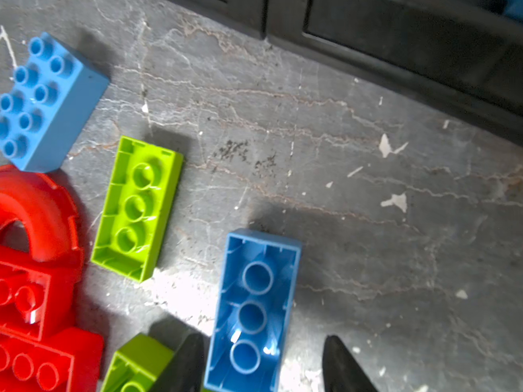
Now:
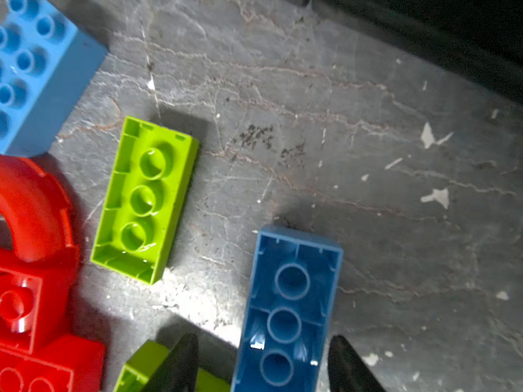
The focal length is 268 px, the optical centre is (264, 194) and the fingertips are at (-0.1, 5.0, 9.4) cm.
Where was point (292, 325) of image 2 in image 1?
[260, 318]
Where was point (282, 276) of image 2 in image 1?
[248, 273]
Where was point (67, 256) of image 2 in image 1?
[73, 257]
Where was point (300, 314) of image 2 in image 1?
[265, 308]
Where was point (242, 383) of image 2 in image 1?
[216, 370]
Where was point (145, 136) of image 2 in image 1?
[138, 152]
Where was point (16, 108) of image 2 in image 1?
[34, 132]
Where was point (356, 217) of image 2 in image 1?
[323, 221]
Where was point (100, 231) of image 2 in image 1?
[100, 235]
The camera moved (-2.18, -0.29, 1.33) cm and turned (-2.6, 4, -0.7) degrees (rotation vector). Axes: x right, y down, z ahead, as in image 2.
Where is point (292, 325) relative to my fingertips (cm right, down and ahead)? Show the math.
Match in image 1: (260, 318)
Lens distortion: small
Without the rotation = (260, 318) rotated by (2.6, -4, 0.7) degrees = (240, 304)
Shift in x = 240 − 292 = -52 px
Pixels from centre = 240 − 264 = -24 px
Depth = (focal length × move right − pixels from centre × move ahead) ÷ shift = (268 × (-2.18) − (-24) × 1.33) ÷ (-52) = (-584.24 − (-31.92)) ÷ (-52) = -552.32 ÷ (-52) = 10.6 cm
Right of the camera ≈ 1.1 cm
Down from the camera ≈ 4.9 cm
From the fingertips = (right, down, depth) − fingertips = (1.1, 4.9, 10.6) − (-0.1, 5.0, 9.4) = (1.2, -0.1, 1.2) cm
Between the fingers? maybe
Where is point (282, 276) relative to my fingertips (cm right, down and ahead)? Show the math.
Match in image 1: (248, 273)
Lens distortion: small
Without the rotation = (248, 273) rotated by (2.6, -4, 0.7) degrees = (229, 260)
Shift in x = 229 − 282 = -53 px
Pixels from centre = 229 − 264 = -35 px
Depth = (focal length × move right − pixels from centre × move ahead) ÷ shift = (268 × (-2.18) − (-35) × 1.33) ÷ (-53) = (-584.24 − (-46.55)) ÷ (-53) = -537.69 ÷ (-53) = 10.1 cm
Right of the camera ≈ 0.7 cm
Down from the camera ≈ 2.9 cm
From the fingertips = (right, down, depth) − fingertips = (0.7, 2.9, 10.1) − (-0.1, 5.0, 9.4) = (0.8, -2.1, 0.7) cm
Between the fingers? no
